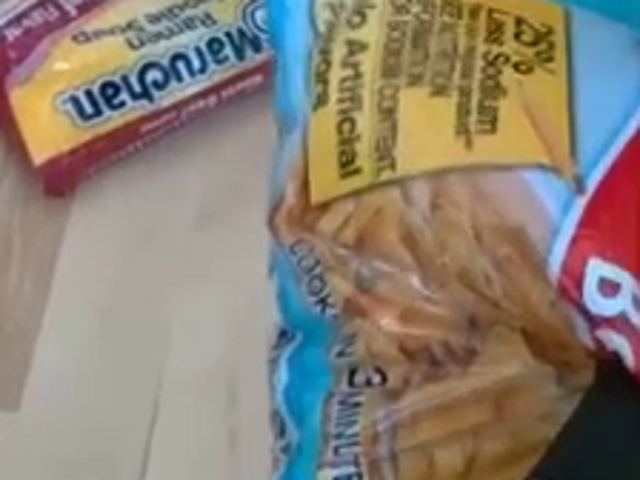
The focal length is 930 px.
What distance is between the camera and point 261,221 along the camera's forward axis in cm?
39.6

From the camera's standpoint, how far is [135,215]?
390mm

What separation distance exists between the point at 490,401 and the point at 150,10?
1.027 ft

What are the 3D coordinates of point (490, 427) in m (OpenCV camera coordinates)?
(0.020, 0.022, 0.109)

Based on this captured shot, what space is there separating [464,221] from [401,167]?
0.036 ft

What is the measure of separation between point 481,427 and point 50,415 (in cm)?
26.5

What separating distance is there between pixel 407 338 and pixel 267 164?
299 mm

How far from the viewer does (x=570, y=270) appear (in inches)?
4.06

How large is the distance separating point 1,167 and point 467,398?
31.6cm

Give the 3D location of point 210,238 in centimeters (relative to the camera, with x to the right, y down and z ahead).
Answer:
(-4.1, -0.1, 38.9)

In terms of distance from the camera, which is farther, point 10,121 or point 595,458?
point 10,121

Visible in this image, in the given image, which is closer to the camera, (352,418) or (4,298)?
(352,418)

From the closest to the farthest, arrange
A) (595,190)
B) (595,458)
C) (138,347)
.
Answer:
(595,458), (595,190), (138,347)

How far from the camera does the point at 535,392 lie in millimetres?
107

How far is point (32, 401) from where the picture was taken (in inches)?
13.79

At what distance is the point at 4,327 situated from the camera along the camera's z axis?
14.26 inches

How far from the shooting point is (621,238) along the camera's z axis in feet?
0.338

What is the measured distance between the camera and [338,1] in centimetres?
12.6

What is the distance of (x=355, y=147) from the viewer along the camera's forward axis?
12.0 cm

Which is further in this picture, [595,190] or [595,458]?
[595,190]

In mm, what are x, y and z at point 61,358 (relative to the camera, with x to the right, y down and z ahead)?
(-88, 42, 359)

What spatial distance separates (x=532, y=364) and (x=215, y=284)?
280mm

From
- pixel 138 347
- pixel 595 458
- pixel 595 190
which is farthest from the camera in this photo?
pixel 138 347
